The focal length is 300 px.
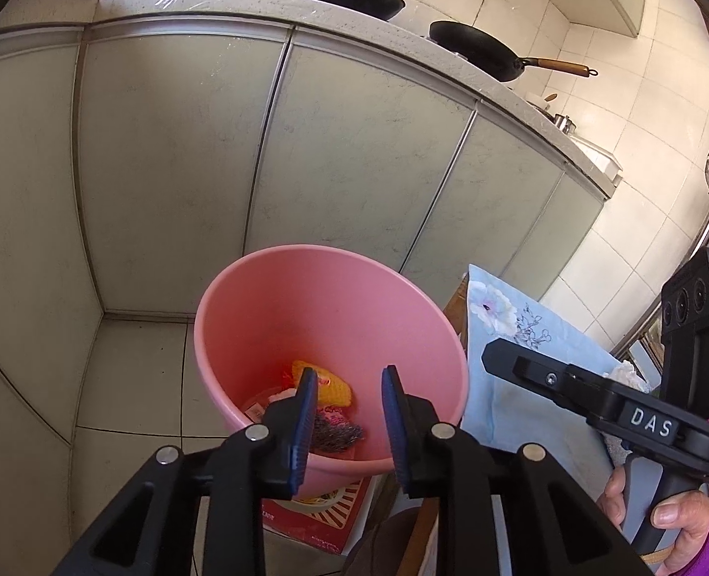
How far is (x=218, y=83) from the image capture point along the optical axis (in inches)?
14.64

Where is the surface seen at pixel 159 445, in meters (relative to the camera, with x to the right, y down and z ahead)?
(-0.404, 0.323, 0.467)

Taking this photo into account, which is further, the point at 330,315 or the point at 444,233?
the point at 444,233

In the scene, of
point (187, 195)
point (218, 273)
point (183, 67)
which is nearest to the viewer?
point (183, 67)

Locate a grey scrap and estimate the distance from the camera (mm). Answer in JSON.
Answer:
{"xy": [338, 430], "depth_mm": 332}

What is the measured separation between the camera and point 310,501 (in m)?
0.304

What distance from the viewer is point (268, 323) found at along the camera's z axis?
1.047ft

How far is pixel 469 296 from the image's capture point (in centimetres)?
33.9

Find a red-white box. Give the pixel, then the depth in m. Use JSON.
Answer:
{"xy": [324, 516], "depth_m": 0.293}

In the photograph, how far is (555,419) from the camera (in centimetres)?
23.8

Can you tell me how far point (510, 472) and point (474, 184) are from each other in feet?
2.318

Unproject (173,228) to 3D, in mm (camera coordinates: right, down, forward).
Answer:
(-361, -122, 519)

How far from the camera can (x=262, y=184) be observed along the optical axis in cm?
52.4

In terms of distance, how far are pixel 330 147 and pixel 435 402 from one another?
1.521 feet

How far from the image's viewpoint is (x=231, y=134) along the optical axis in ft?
1.449

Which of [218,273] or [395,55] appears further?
[218,273]

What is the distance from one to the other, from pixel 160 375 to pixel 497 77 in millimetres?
1211

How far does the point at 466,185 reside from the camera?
649mm

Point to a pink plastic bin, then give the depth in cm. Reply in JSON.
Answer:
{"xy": [304, 320], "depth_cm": 34.8}

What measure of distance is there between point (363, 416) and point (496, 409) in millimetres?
187
